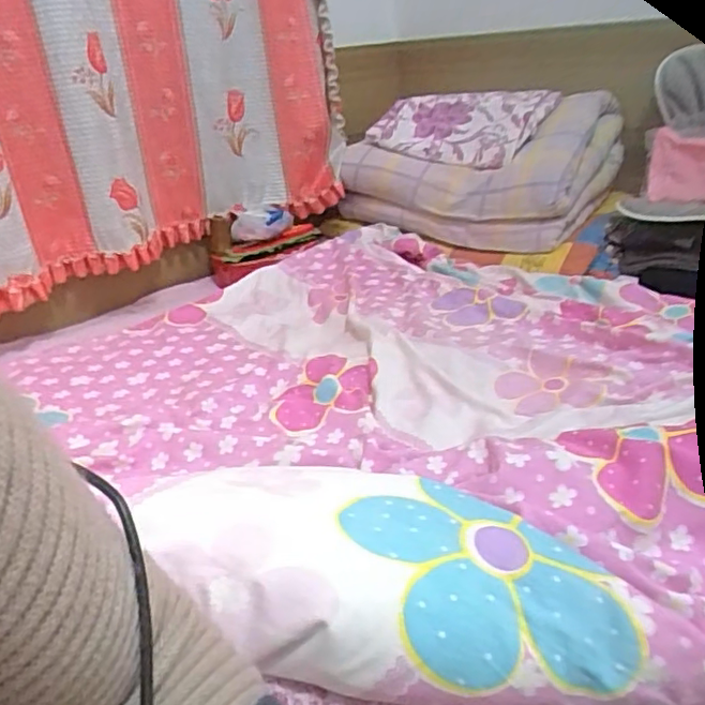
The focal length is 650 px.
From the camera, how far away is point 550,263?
1.411 m

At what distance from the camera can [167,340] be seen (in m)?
1.230

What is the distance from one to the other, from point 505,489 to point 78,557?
428 millimetres

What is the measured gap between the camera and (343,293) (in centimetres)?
136.6

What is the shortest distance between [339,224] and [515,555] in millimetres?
1401

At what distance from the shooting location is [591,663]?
0.437 meters

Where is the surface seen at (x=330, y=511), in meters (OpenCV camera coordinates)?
(-0.017, 0.123, 0.498)

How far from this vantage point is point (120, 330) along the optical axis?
130.1 centimetres

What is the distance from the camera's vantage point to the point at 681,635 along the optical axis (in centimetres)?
43.8

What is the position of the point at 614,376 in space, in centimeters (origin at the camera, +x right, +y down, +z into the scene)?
(36.9, 3.4, 90.9)

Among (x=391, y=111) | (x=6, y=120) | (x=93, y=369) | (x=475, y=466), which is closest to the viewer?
(x=475, y=466)

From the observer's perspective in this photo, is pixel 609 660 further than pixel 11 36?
No

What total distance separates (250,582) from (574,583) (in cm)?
22.7

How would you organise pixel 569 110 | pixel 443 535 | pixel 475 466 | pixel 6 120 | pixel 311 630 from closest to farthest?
pixel 311 630 → pixel 443 535 → pixel 475 466 → pixel 6 120 → pixel 569 110

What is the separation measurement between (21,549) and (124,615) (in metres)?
0.075

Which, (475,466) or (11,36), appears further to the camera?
(11,36)

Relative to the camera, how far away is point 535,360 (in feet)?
3.199

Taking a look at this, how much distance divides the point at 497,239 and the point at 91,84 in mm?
894

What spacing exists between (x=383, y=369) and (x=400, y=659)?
23.40 inches

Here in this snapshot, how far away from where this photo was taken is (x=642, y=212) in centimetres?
130.1

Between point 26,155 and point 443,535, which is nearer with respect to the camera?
point 443,535

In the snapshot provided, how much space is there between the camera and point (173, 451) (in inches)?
32.56

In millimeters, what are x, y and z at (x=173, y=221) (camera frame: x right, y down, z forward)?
(-427, -312, 1535)
